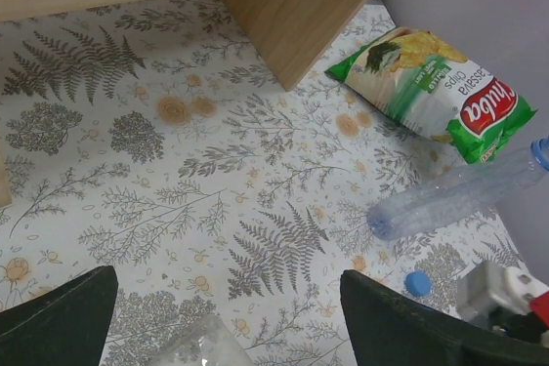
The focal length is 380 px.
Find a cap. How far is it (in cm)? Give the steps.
Position in the image: (417, 281)
Edge pixels: (413, 271), (423, 295)
Span in the image = √((423 − 413)² + (295 − 271)²) = 26 px
Actual span ≈ 3.2 cm
Distance = focal length × actual span / span in the image = 380 × 3.2 / 26 = 46.8 cm
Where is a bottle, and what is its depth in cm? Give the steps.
Position in the image: (428, 206)
Edge pixels: (454, 168), (473, 213)
Span in the image = √((473 − 454)² + (213 − 168)²) = 49 px
Actual span ≈ 5.3 cm
Distance = focal length × actual span / span in the image = 380 × 5.3 / 49 = 41.1 cm
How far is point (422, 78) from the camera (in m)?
0.52
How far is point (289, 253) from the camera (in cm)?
44.1
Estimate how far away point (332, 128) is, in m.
0.54
